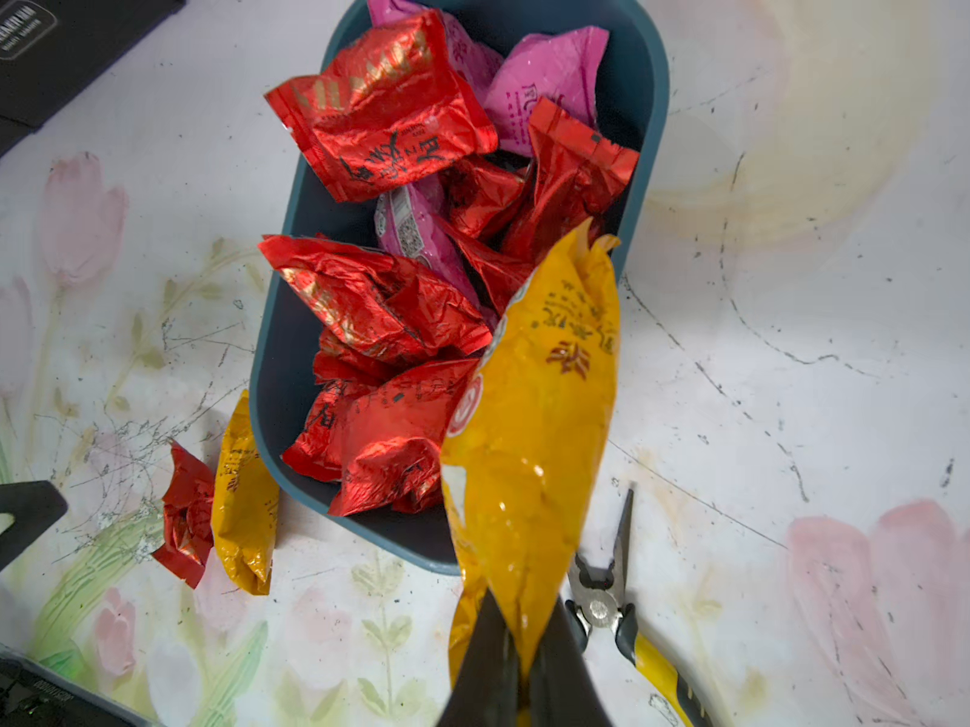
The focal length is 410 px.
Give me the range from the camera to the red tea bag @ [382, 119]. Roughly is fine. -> 18 centimeters
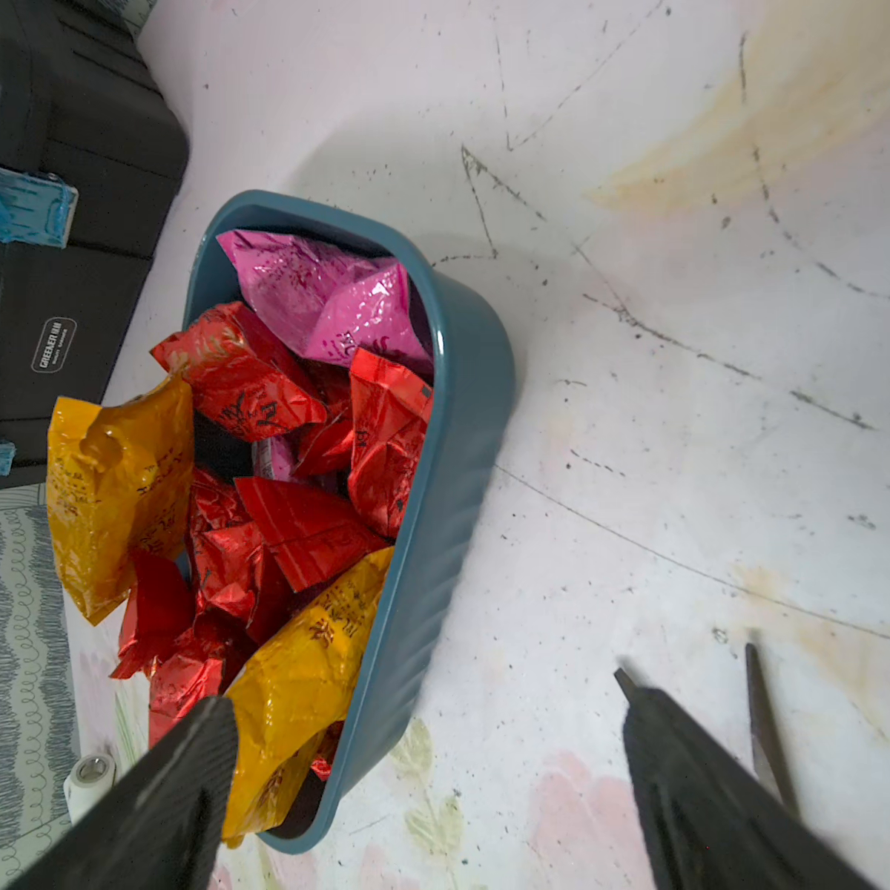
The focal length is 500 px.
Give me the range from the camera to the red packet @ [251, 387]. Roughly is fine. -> 22 centimeters
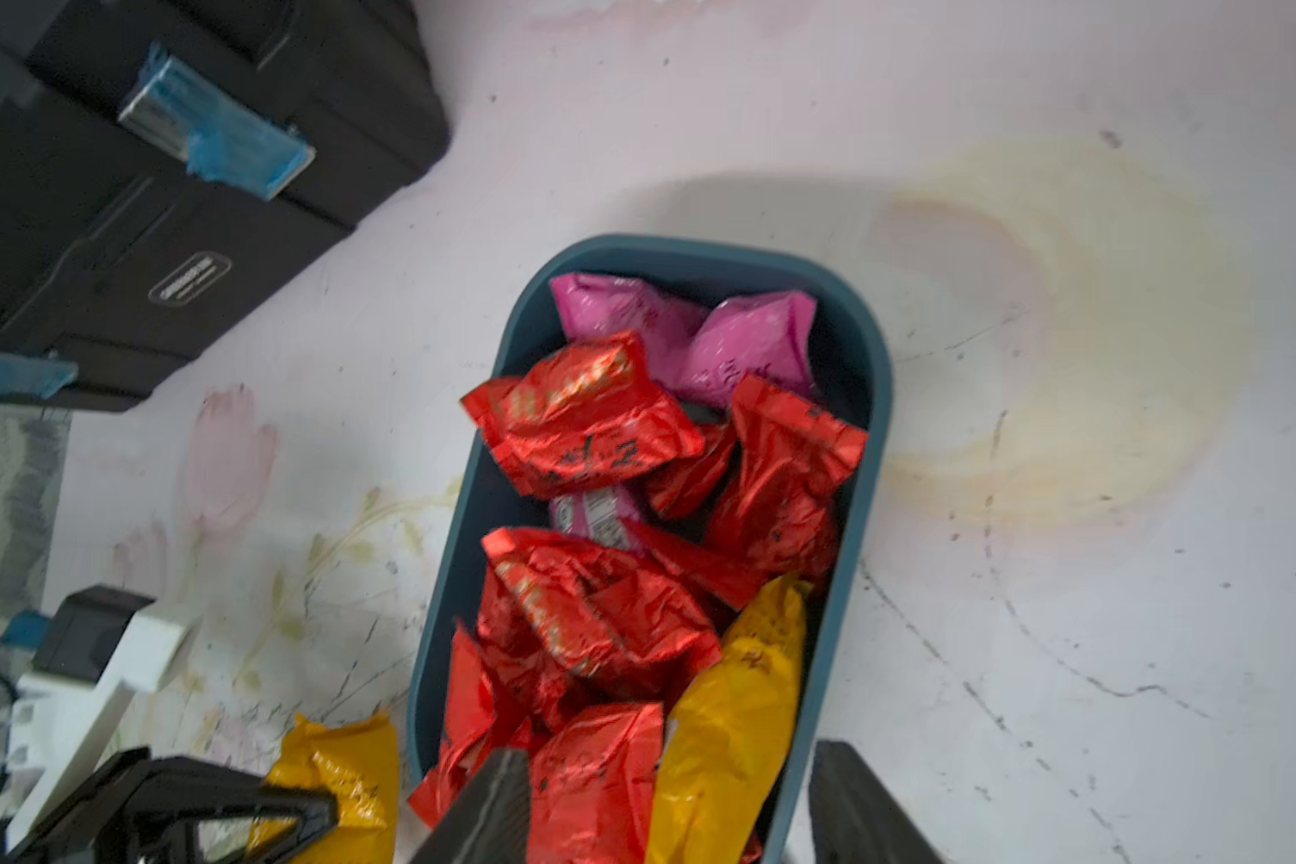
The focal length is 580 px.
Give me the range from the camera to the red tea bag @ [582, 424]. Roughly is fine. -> 23 centimeters
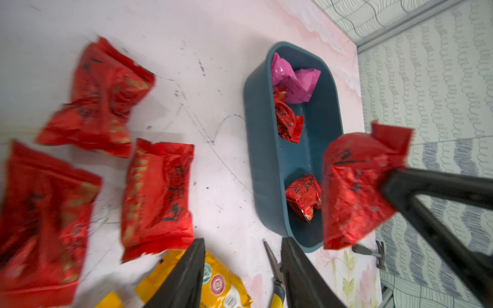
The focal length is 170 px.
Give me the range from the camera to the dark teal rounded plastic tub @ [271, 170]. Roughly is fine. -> 21 centimeters
